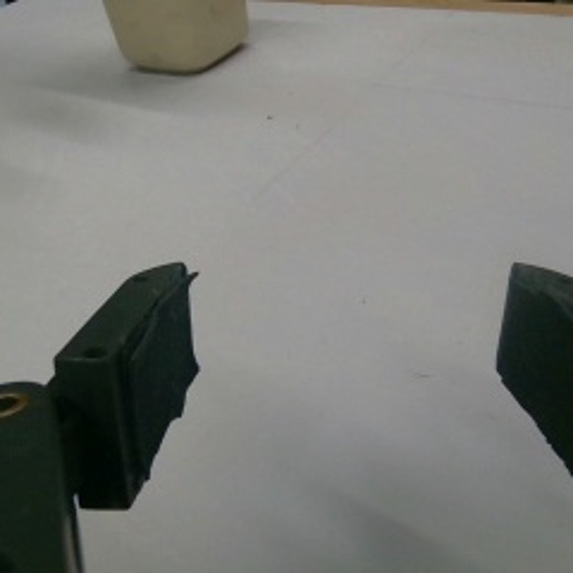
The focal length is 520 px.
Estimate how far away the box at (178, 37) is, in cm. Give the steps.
True size ≈ 9.3 cm
Opposite edges: (115, 37), (247, 37)
Size in the image = 247 - 115 = 132 px
Distance from the camera = focal length · true size / size in the image = 520 · 9.3 / 132 = 36.6 cm
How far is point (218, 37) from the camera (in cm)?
36.3
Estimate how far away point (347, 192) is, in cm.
23.8
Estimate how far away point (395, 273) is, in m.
0.195
